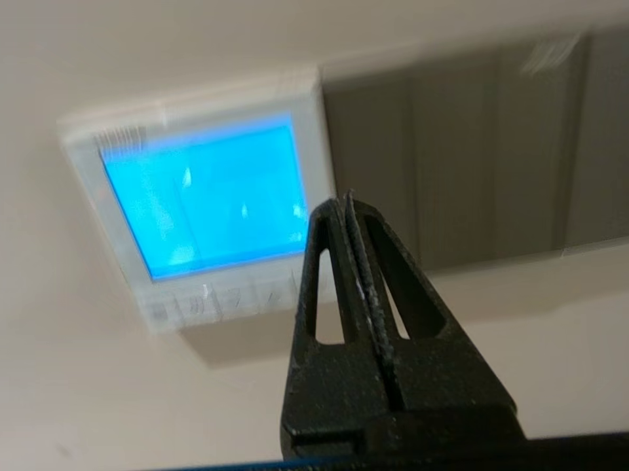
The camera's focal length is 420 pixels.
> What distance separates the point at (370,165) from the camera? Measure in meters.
0.159 m.
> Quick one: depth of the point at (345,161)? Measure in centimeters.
The point at (345,161) sits about 15.8 cm away.
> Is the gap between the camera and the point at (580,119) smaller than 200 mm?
Yes.
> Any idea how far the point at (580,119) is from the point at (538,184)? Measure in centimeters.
I get 2.6 cm.
